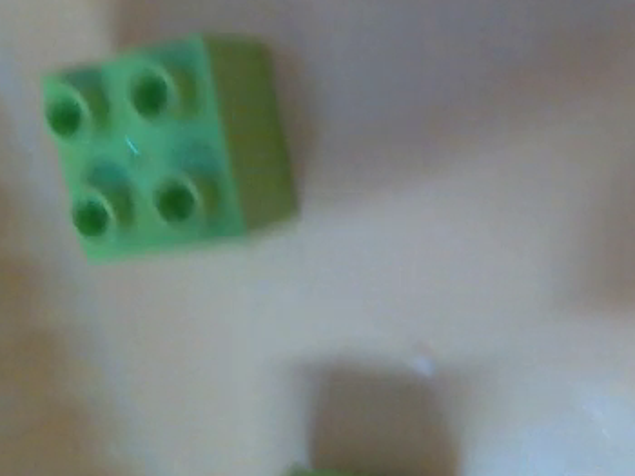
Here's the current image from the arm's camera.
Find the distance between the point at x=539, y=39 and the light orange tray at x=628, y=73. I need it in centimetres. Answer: 1.5 cm
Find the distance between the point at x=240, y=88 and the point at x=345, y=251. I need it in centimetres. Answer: 3.3 cm
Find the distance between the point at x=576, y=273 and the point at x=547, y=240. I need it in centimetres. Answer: 0.7 cm
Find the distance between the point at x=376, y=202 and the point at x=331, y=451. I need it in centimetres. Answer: 4.9 cm
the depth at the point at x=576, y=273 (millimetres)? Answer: 113 mm
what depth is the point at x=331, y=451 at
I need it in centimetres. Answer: 13.6 cm
